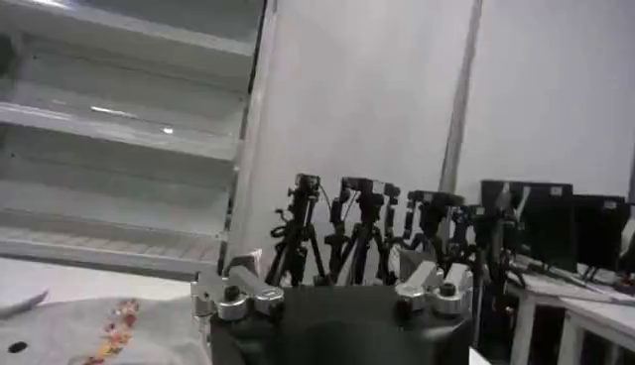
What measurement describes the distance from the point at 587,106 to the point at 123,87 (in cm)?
255.5

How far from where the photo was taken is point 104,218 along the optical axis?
1.308 metres

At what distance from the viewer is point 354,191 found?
1260 mm

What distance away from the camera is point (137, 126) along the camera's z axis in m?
1.346

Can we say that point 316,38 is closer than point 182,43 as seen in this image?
No

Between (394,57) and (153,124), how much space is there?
1248mm

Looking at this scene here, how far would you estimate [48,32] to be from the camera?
1167 mm

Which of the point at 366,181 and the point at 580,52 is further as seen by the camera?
the point at 580,52

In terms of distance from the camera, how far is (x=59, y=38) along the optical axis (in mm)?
1212

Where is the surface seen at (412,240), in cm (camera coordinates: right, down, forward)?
(40.4, 22.9, 146.2)

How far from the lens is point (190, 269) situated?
0.996 m

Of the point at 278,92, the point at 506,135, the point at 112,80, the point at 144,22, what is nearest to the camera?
the point at 144,22

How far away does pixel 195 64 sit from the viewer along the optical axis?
1269 mm

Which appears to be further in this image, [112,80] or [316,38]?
[316,38]

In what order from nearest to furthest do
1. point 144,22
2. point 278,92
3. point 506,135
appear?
point 144,22 → point 278,92 → point 506,135

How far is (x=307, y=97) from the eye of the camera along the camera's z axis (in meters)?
1.659

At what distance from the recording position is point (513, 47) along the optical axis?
191.1 centimetres

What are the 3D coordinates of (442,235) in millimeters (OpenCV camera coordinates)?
(497, 192, 1351)

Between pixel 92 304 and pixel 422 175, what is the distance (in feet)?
5.469

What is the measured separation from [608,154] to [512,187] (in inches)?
39.38

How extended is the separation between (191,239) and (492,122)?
1.720 m

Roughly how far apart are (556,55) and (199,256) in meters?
2.272

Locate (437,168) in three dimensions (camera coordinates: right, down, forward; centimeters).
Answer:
(64.6, -11.6, 183.5)
